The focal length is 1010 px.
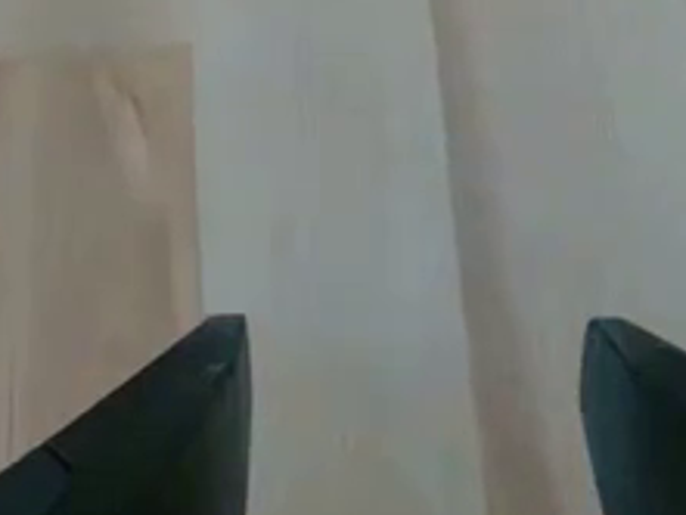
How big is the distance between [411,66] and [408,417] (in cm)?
6.1

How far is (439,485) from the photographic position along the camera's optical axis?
0.543 ft

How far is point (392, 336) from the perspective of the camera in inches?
6.67

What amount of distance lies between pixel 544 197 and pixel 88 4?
8.9cm

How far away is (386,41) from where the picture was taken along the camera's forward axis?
17.7 centimetres

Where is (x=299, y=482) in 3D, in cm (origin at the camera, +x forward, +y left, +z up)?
(16.6, 0.7, -3.6)

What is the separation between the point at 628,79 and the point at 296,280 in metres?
0.068

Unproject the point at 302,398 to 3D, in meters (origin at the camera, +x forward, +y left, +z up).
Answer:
(0.168, 0.007, -0.023)

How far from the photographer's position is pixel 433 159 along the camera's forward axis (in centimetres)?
17.4

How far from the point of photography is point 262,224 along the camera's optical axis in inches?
6.80

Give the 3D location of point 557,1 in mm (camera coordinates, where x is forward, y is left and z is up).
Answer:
(178, -38, 46)

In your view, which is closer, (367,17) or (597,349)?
(597,349)

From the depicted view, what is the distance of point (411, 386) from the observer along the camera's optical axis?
16.8 cm

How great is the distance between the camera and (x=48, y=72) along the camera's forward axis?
0.582 ft

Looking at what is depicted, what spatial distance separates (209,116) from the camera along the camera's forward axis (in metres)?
0.176

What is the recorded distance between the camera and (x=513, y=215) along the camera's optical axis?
0.172 m

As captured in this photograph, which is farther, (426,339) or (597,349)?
(426,339)

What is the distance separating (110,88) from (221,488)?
10.6 cm
